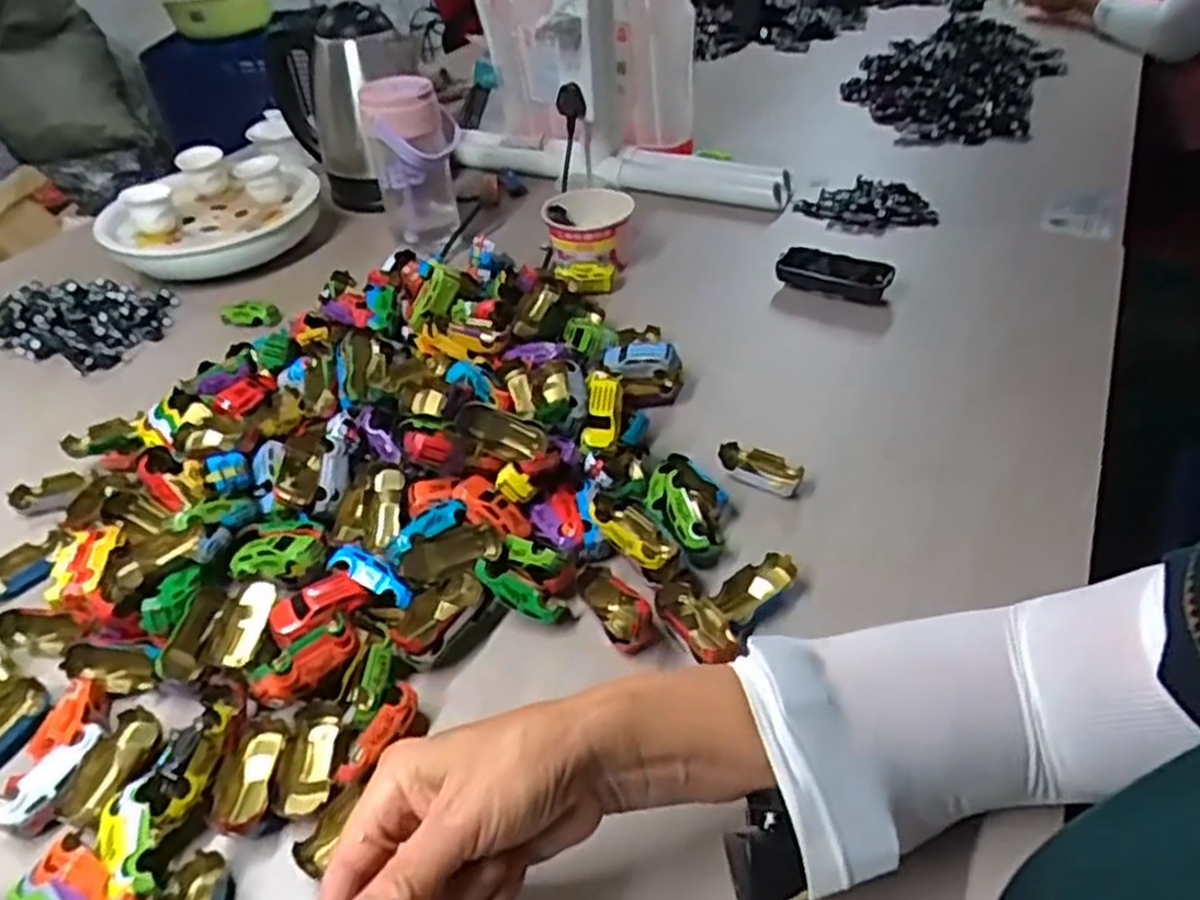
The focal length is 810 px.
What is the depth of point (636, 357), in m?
0.678
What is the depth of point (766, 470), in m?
0.597
